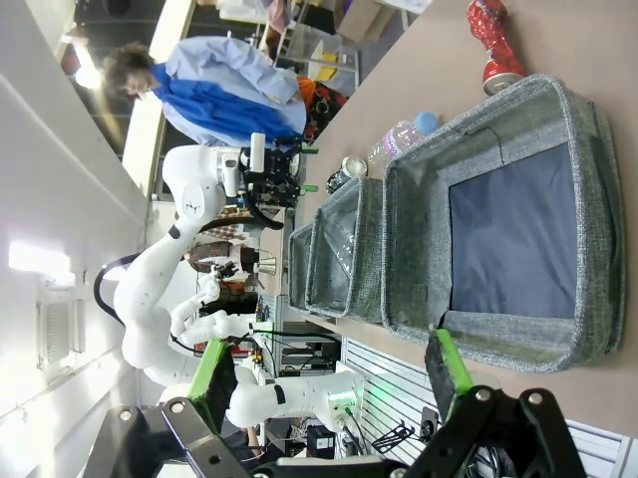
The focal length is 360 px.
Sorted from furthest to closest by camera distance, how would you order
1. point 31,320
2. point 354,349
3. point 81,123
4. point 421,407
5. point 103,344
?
point 103,344
point 81,123
point 31,320
point 354,349
point 421,407

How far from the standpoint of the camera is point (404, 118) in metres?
0.605

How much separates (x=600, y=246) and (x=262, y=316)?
2.657 meters

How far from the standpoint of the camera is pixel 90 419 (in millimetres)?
2918

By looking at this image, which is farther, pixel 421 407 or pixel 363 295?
pixel 421 407

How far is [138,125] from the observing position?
5020 millimetres

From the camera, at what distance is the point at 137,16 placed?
4411mm

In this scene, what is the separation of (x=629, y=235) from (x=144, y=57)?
1.583 meters

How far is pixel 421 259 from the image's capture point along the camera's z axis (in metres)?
0.470

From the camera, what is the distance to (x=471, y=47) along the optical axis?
0.413m

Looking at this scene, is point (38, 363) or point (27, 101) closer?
point (27, 101)

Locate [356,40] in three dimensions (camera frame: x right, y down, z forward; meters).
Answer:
(0.288, -1.610, 2.495)

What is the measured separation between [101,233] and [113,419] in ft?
14.388

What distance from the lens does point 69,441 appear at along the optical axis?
2311 mm

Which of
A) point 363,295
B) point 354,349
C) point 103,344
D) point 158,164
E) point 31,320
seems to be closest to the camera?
point 363,295

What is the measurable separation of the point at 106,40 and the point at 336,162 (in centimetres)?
525.4

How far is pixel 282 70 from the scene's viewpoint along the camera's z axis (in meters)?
1.265

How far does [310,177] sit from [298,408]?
2.450ft

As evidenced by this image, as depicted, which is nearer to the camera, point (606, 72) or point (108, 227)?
point (606, 72)

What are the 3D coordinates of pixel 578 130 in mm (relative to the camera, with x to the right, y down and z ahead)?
(182, -81, 198)

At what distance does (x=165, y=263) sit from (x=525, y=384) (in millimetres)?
704

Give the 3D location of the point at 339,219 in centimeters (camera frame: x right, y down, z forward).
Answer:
(4.3, -5.7, 77.1)

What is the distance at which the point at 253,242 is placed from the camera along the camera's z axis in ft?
18.257
